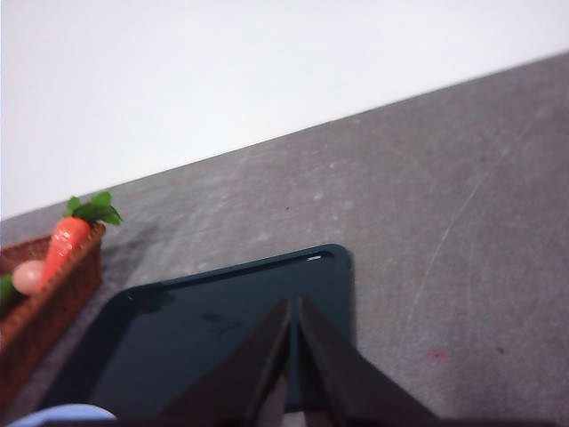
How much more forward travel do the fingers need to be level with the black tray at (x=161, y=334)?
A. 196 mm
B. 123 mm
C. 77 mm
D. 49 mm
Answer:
A.
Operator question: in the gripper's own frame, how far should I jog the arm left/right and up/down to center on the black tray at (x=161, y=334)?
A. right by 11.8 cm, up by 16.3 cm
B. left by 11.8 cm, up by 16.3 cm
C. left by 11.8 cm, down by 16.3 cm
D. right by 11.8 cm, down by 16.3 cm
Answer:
C.
